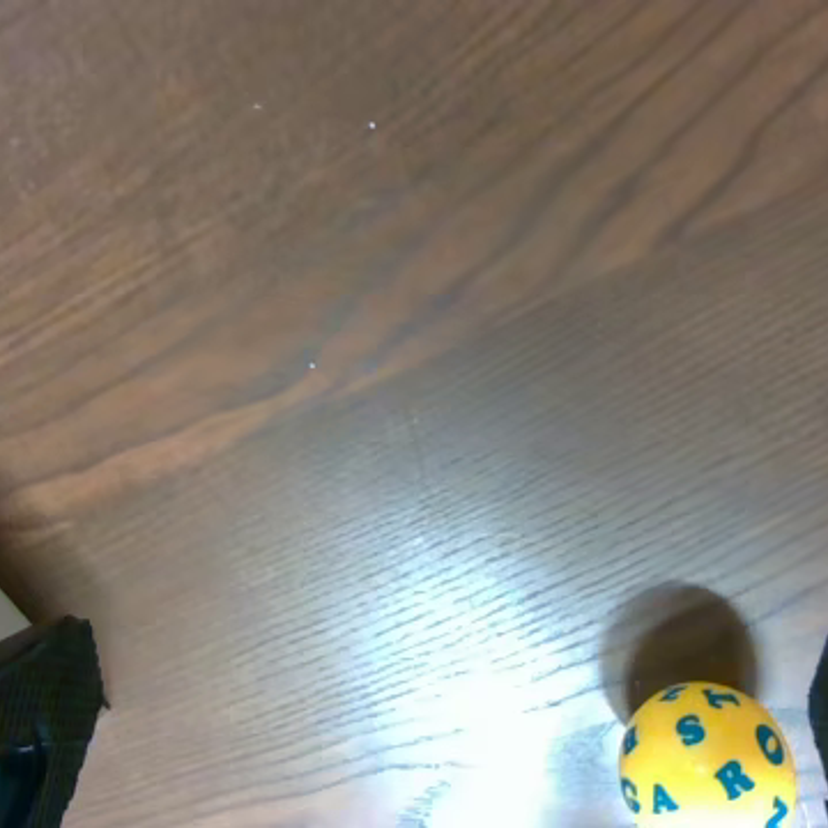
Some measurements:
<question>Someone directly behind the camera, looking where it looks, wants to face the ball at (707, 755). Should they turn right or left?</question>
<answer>right</answer>
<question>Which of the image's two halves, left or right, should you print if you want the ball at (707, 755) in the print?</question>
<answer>right</answer>
